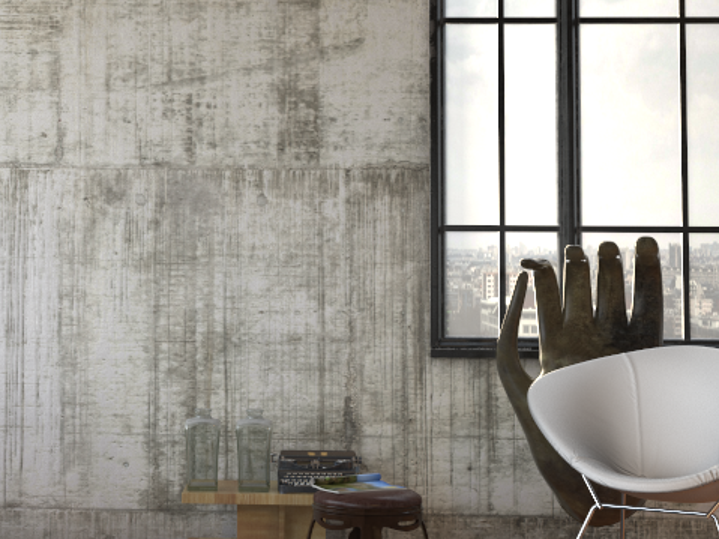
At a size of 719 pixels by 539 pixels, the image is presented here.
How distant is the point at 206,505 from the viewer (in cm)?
643

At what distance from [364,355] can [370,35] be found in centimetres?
157

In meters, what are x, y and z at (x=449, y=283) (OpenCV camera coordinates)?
(0.44, 0.06, 6.65)

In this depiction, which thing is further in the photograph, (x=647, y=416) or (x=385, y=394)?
(x=385, y=394)

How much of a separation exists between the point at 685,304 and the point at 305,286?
6.08 ft

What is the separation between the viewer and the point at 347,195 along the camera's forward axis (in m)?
6.52

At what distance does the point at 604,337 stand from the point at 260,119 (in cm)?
192

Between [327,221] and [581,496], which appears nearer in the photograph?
[581,496]

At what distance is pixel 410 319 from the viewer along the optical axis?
21.4 ft

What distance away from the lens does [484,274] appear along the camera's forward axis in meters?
6.66

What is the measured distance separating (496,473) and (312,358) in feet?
3.38

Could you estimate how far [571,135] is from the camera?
6666 mm

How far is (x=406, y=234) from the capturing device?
21.4 ft

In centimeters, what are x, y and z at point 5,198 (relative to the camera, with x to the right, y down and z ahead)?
(-174, -35, 641)

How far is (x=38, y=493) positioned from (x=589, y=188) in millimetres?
3082

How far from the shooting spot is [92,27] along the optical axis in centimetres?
647

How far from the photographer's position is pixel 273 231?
6492 mm

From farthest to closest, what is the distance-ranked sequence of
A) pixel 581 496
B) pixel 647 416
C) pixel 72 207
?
1. pixel 72 207
2. pixel 581 496
3. pixel 647 416

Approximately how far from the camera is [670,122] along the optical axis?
6733 millimetres

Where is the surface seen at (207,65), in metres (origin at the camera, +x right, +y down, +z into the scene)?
(-0.75, -1.01, 6.50)

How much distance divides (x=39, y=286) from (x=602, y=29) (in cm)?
306

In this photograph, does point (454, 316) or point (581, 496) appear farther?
point (454, 316)

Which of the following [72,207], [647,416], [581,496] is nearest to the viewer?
[647,416]
